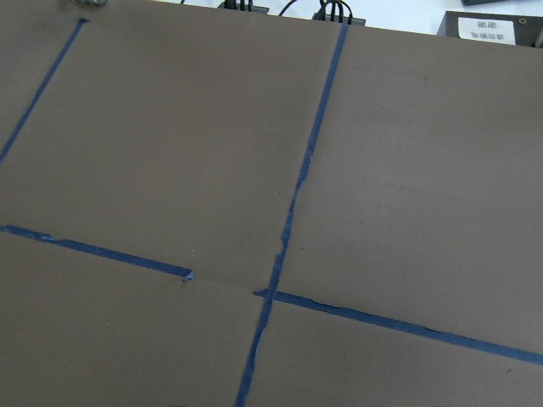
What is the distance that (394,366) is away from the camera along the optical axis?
15.06 inches

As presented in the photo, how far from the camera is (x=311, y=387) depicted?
1.249 ft

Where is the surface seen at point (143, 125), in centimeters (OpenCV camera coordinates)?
(-17.1, -10.3, 52.2)

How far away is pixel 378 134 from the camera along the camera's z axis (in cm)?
48.9

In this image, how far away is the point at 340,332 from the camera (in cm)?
39.9

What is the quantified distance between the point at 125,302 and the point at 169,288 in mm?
49

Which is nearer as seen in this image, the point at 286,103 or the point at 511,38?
the point at 286,103

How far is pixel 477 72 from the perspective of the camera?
51.5 cm

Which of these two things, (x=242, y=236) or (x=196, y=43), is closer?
(x=242, y=236)

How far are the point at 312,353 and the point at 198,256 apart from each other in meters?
0.161

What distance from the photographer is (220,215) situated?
461 mm

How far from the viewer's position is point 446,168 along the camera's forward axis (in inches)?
18.26

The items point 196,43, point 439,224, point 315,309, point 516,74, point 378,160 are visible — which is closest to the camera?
point 315,309

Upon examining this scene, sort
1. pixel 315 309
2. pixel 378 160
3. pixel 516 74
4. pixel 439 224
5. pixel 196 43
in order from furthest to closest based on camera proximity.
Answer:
pixel 196 43, pixel 516 74, pixel 378 160, pixel 439 224, pixel 315 309

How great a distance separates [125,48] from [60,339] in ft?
1.336

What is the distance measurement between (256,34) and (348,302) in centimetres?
39.8

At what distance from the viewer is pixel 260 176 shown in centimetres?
47.8

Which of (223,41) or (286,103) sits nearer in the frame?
(286,103)

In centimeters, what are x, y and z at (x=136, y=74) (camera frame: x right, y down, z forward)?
(-19.4, -18.2, 55.8)

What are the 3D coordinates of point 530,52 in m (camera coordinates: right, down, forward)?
(0.344, -0.199, 0.520)

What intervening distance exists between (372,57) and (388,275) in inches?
11.88

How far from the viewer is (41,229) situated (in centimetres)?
47.1

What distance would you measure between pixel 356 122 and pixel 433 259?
19.2 cm
